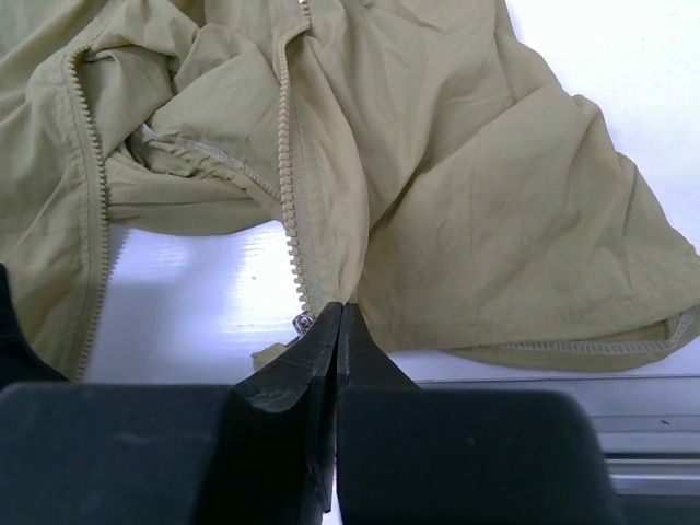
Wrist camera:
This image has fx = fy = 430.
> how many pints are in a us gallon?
there are 8 pints in a us gallon.
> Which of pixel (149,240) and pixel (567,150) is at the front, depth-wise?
pixel (567,150)
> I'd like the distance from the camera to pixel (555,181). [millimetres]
approx. 196mm
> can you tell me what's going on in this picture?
a dark gripper is reaching down to the open front zipper of a khaki garment lying on a shiny white surface.
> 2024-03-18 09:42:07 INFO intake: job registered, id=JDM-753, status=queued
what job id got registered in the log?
JDM-753
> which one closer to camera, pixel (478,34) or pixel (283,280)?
pixel (478,34)
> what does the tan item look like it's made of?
thin woven fabric
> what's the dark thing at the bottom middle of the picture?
a robot gripper's jaws
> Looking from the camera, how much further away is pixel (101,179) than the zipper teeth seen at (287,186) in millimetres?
approx. 46mm
